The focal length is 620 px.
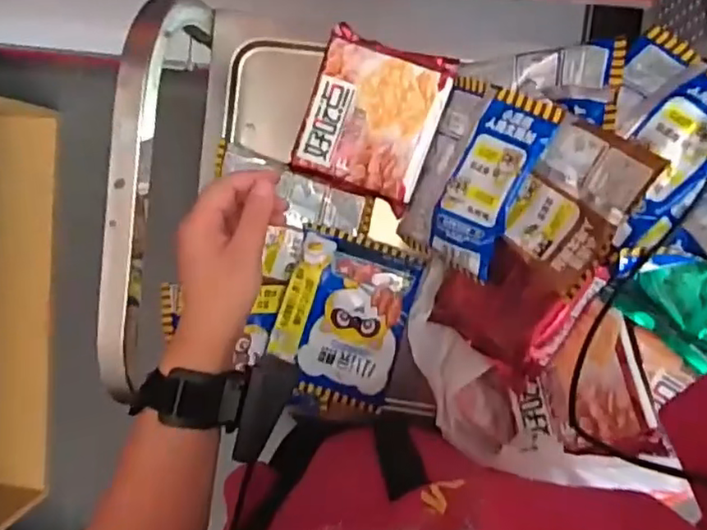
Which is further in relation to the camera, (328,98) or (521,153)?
(328,98)

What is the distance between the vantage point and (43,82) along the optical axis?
5.773 feet

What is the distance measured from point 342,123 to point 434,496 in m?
0.344

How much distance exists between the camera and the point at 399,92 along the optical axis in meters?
0.567

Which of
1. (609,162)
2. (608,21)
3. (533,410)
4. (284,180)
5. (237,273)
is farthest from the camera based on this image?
(608,21)

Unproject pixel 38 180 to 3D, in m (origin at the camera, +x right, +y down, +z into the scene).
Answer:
(-0.654, -0.175, 1.299)

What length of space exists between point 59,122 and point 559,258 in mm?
1152

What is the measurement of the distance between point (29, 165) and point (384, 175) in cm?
98.8

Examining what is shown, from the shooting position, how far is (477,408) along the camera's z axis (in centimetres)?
58.7

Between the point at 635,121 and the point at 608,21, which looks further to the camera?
the point at 608,21

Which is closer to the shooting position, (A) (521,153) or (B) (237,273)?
(B) (237,273)

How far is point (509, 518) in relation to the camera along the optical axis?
322 mm

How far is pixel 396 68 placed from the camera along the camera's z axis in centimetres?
56.5

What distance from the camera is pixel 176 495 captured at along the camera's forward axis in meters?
0.408

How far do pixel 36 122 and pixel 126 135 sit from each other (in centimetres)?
94.5

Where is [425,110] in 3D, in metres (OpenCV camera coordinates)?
(0.066, -0.141, 0.568)

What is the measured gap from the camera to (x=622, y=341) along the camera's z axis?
51.3 centimetres

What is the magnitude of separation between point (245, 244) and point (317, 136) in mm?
208

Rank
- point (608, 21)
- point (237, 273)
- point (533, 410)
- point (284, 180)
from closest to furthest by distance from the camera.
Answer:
point (237, 273), point (533, 410), point (284, 180), point (608, 21)

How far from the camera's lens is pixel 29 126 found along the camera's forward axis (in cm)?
128.5

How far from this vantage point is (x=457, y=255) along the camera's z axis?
21.16 inches

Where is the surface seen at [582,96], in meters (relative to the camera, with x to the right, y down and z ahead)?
(0.194, -0.142, 0.524)
